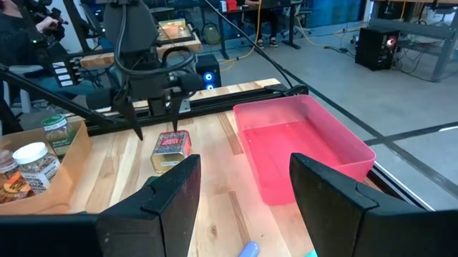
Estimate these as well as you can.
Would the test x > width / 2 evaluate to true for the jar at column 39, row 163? no
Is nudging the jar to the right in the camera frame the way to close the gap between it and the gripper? yes
